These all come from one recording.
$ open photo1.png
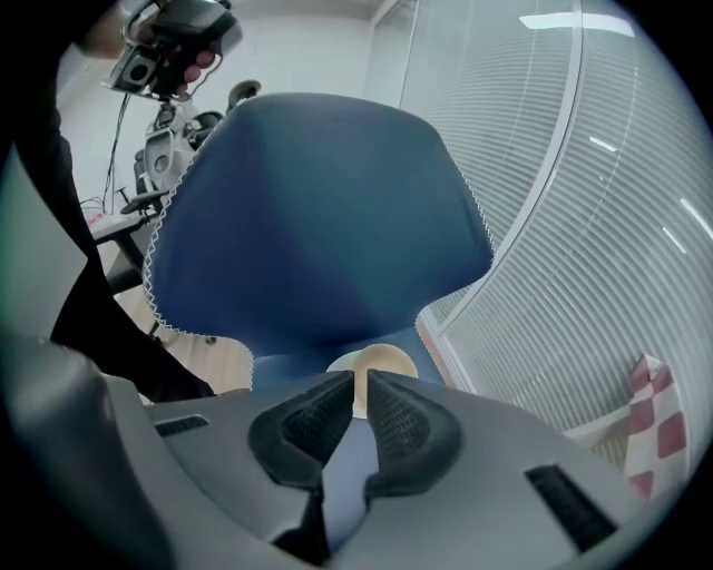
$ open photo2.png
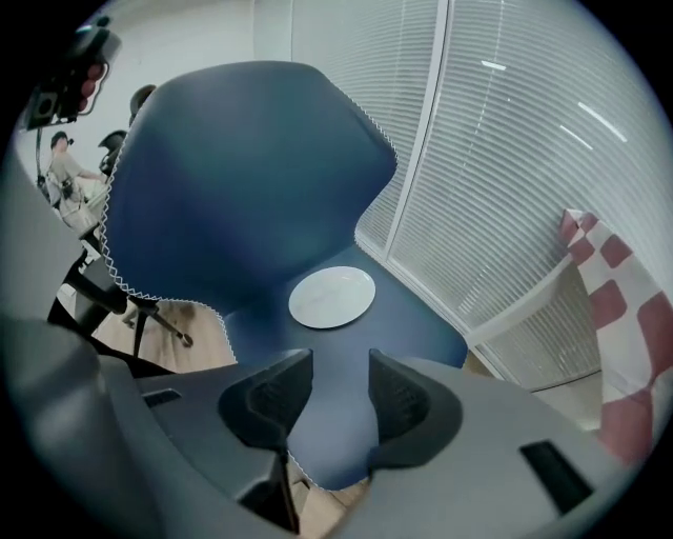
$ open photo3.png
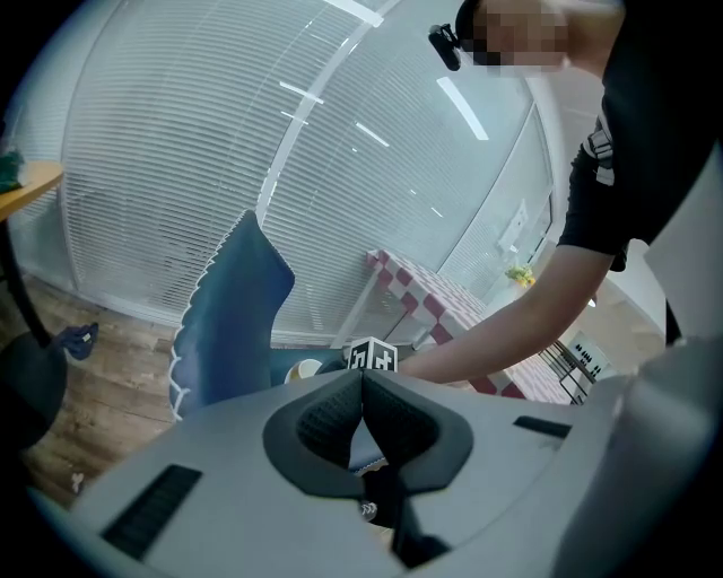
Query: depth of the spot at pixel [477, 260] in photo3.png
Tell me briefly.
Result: Looks like 132.1cm.
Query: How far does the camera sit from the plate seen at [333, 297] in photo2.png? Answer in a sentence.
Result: It's roughly 31.9cm from the lens.
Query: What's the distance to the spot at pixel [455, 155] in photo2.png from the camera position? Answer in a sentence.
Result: It's 40.0cm away.
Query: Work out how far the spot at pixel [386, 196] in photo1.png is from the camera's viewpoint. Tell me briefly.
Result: Roughly 19.7cm from the viewpoint.
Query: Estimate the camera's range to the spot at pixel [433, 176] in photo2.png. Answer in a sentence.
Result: It's roughly 50.6cm from the lens.
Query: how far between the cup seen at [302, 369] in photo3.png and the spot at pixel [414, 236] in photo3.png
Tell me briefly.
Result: Straight line: 85.0cm.
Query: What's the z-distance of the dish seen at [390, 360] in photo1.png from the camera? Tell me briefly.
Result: 30.7cm, roughly.
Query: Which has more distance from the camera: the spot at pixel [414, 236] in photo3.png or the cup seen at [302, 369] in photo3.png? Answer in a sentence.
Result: The spot at pixel [414, 236] in photo3.png is further.
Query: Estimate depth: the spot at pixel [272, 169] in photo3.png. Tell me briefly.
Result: 47.5cm or so.
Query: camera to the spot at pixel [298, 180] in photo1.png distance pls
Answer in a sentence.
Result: It's roughly 15.8cm from the lens.
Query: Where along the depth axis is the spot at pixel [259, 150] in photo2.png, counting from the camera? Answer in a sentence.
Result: The camera is 17.6cm from the spot at pixel [259, 150] in photo2.png.
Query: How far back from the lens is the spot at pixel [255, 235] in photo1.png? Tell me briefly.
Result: Roughly 16.3cm from the viewpoint.
